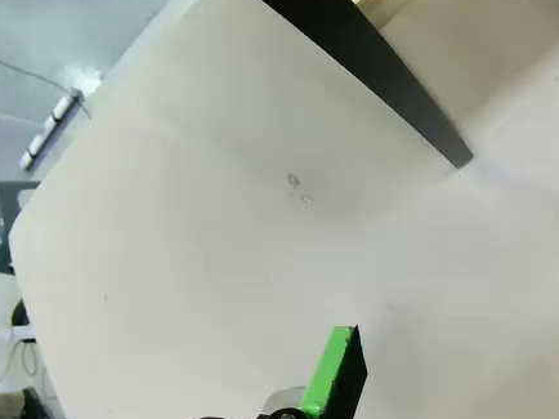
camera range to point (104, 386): 27 centimeters
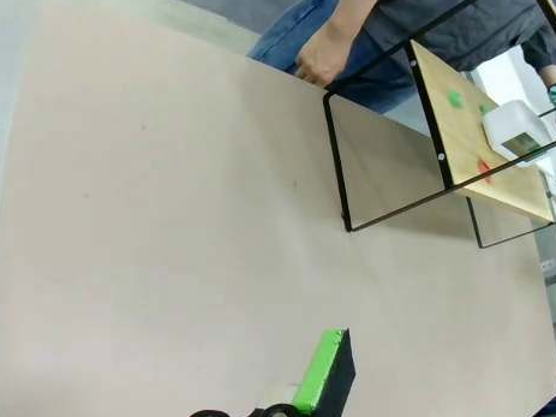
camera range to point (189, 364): 37 centimeters
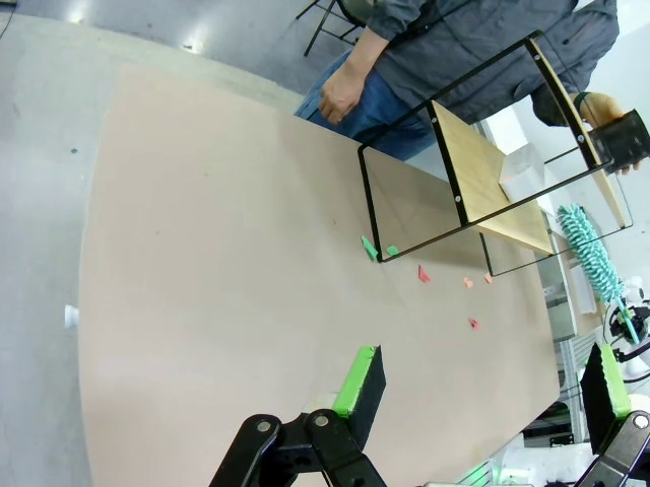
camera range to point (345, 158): 63 centimeters
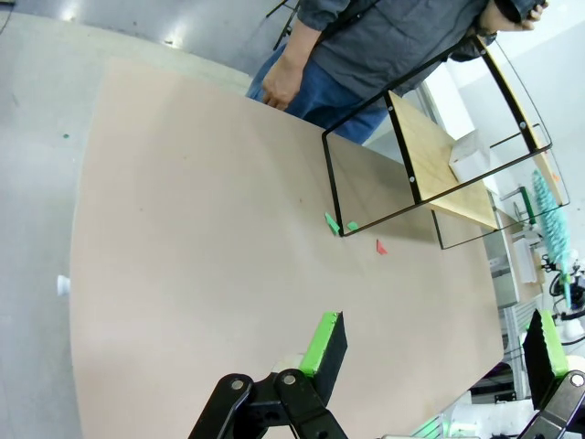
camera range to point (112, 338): 28 centimeters
